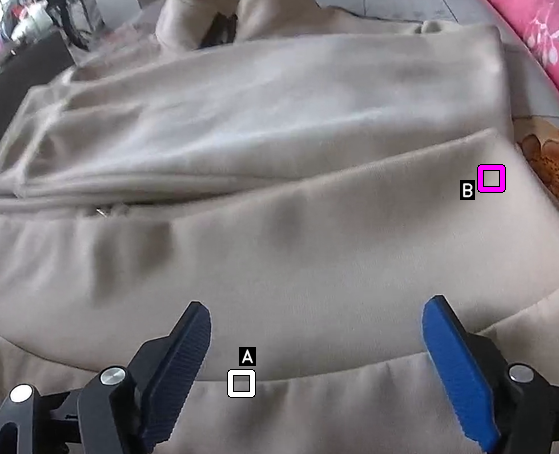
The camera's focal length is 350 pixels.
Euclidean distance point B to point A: 5.5 inches
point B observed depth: 5.6 inches
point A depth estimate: 4.9 inches
